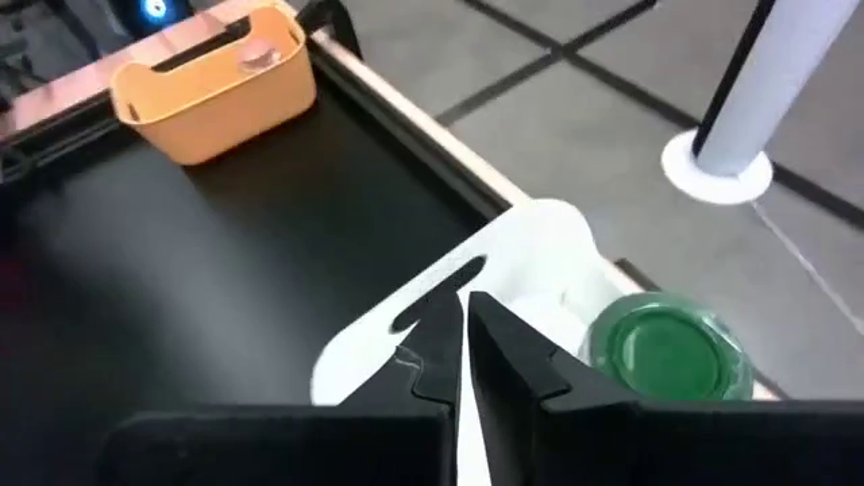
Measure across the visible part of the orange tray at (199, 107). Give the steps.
Real size ≈ 14.3 cm
Edge pixels: (133, 126), (306, 51)
Apparent size = √((306 − 133)² + (126 − 51)²) = 189 px
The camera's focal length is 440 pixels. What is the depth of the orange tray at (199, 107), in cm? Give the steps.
Depth = focal length × real size ÷ apparent size = 440 × 14.3 ÷ 189 = 33.3 cm
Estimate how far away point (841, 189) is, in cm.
122.1
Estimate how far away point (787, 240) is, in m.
1.16
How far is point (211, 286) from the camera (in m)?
0.31
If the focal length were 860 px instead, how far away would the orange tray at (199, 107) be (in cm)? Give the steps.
Depth = focal length × real size ÷ apparent size = 860 × 14.3 ÷ 189 = 65.1 cm
